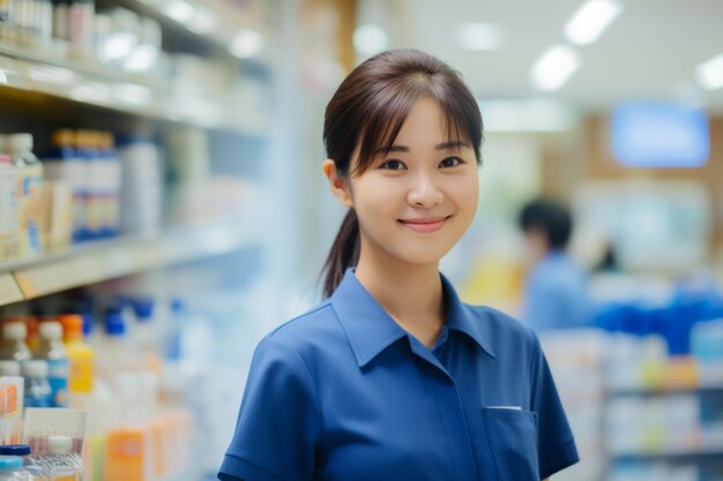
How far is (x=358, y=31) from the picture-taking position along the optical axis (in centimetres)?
525

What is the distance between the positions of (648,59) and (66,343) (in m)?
8.55

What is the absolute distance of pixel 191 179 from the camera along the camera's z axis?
354 cm

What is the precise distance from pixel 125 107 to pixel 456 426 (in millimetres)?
1475

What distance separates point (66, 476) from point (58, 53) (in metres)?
1.00

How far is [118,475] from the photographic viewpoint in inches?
86.7

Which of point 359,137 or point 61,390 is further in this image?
point 61,390

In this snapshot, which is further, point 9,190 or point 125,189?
point 125,189

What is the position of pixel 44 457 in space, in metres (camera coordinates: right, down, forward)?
(-0.53, 0.37, 1.58)

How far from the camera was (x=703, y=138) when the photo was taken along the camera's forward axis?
43.1 feet

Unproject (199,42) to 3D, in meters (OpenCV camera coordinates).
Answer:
(-0.67, -0.81, 3.85)

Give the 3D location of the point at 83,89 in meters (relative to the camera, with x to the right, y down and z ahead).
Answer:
(-0.66, -0.36, 2.22)

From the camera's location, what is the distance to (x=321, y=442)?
1.42 metres

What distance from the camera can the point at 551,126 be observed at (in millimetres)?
15359

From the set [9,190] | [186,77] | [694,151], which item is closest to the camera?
[9,190]

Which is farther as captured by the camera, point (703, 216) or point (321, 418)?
point (703, 216)

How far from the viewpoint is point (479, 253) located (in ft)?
43.4

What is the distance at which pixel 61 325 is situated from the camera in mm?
2143

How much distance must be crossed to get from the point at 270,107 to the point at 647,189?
11.1 meters

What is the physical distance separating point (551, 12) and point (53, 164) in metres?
5.87

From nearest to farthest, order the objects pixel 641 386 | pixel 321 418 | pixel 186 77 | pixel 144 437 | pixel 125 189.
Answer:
pixel 321 418 → pixel 144 437 → pixel 125 189 → pixel 186 77 → pixel 641 386

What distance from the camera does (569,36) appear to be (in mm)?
8570

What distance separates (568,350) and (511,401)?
2.86 metres
